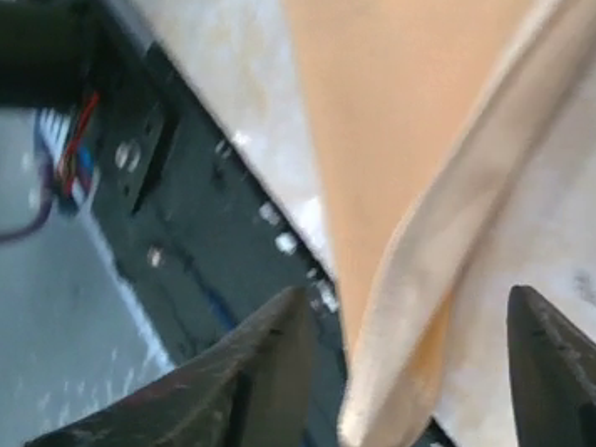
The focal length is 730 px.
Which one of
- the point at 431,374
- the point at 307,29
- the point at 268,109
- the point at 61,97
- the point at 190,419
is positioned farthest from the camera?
the point at 61,97

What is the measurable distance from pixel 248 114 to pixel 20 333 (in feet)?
1.043

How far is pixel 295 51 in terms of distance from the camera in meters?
0.299

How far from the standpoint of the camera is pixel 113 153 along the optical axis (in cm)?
41.2

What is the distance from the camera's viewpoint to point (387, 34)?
10.06 inches

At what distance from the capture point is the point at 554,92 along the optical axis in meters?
0.202

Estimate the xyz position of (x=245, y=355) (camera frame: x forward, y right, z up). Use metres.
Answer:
(0.106, -0.007, -0.019)

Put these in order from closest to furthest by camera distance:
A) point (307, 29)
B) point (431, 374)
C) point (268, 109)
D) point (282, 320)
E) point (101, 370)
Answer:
point (282, 320), point (431, 374), point (307, 29), point (268, 109), point (101, 370)

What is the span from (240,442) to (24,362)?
1.646 feet

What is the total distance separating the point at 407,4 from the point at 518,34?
1.95 inches

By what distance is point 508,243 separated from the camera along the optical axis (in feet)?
0.723

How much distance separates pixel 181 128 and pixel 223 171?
4.1 centimetres

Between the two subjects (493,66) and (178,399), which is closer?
(178,399)

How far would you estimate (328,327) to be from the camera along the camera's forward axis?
29.3 cm

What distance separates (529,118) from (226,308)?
0.611 ft

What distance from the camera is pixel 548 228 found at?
0.208m

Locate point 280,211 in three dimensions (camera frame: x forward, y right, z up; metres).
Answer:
(0.314, -0.006, 0.005)

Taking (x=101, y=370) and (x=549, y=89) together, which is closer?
(x=549, y=89)

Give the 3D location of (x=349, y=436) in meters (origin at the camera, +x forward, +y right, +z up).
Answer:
(0.253, 0.018, -0.073)

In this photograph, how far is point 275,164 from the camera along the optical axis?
1.032 feet

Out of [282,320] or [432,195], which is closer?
[282,320]

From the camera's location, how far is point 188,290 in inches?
14.56

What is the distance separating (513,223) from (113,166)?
10.12 inches
